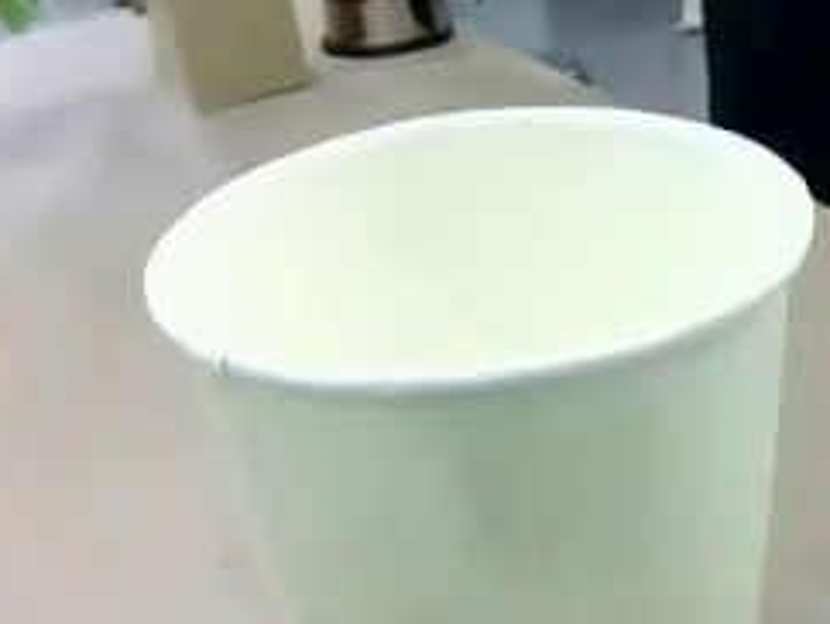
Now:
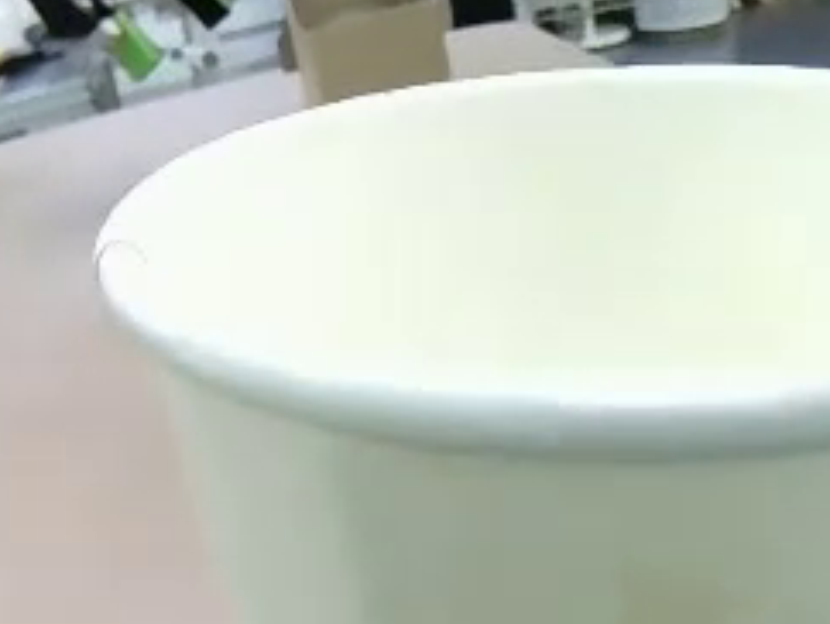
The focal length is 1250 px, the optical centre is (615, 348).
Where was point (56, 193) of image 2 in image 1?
out of view
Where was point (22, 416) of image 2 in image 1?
out of view
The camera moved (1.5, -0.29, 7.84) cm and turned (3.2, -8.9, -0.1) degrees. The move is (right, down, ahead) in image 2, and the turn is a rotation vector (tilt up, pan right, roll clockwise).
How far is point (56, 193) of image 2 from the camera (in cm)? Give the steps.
Same point in image 1: out of view, so can't triangulate
Depth by eye ≈ 82.0 cm
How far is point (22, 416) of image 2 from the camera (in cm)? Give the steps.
Same point in image 1: out of view, so can't triangulate
Depth by eye ≈ 48.0 cm
